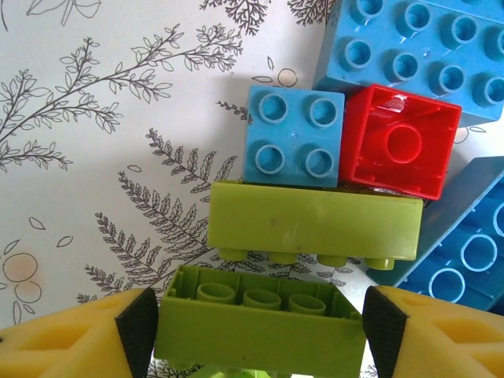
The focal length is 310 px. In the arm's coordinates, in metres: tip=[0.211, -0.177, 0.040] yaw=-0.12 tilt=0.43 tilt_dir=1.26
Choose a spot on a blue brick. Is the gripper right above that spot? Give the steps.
Blue brick: pixel (294, 124)
Where the gripper would land: (260, 301)
Error right in the picture ≈ 0.013 m
Error up in the picture ≈ 0.055 m
Picture right, in the arm's axes = (cos(yaw), sin(yaw)) = (cos(-0.12), sin(-0.12)) = (0.993, -0.120)
Picture up, in the arm's axes = (-sin(yaw), cos(yaw)) = (0.120, 0.993)
Move = error right × picture right + error up × picture up = 0.013 × (0.993, -0.120) + 0.055 × (0.120, 0.993) = (0.020, 0.053) m
Goal = tip + move = (0.211, -0.177) + (0.020, 0.053) = (0.231, -0.124) m
Distance to move = √(0.020² + 0.053²) = 0.057 m
Lined up (within 0.02 m)? 0.057 ≥ 0.02, so no
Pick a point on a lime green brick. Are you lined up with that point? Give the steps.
Lime green brick: pixel (224, 319)
Where the gripper would land: (260, 301)
Error right in the picture ≈ -0.012 m
Error up in the picture ≈ -0.002 m
Picture right, in the arm's axes = (cos(yaw), sin(yaw)) = (cos(-0.12), sin(-0.12)) = (0.993, -0.120)
Picture up, in the arm's axes = (-sin(yaw), cos(yaw)) = (0.120, 0.993)
Move = error right × picture right + error up × picture up = -0.012 × (0.993, -0.120) + (-0.002) × (0.120, 0.993) = (-0.012, -0.001) m
Goal = tip + move = (0.211, -0.177) + (-0.012, -0.001) = (0.199, -0.178) m
Distance to move = √((-0.012)² + (-0.001)²) = 0.012 m
Lined up (within 0.02 m)? 0.012 < 0.02, so yes
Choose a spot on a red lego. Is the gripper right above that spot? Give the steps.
Red lego: pixel (398, 131)
Where the gripper would land: (260, 301)
Error right in the picture ≈ 0.049 m
Error up in the picture ≈ 0.053 m
Picture right, in the arm's axes = (cos(yaw), sin(yaw)) = (cos(-0.12), sin(-0.12)) = (0.993, -0.120)
Picture up, in the arm's axes = (-sin(yaw), cos(yaw)) = (0.120, 0.993)
Move = error right × picture right + error up × picture up = 0.049 × (0.993, -0.120) + 0.053 × (0.120, 0.993) = (0.055, 0.047) m
Goal = tip + move = (0.211, -0.177) + (0.055, 0.047) = (0.266, -0.130) m
Distance to move = √(0.055² + 0.047²) = 0.072 m
Lined up (within 0.02 m)? 0.072 ≥ 0.02, so no
